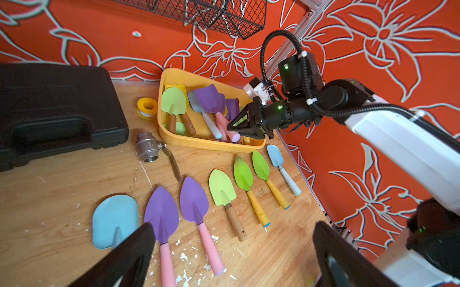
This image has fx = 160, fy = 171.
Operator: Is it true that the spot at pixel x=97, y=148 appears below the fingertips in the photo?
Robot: No.
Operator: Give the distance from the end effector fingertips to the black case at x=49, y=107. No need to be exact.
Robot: Approximately 424 millimetres.
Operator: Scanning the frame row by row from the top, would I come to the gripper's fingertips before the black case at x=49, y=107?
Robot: No.
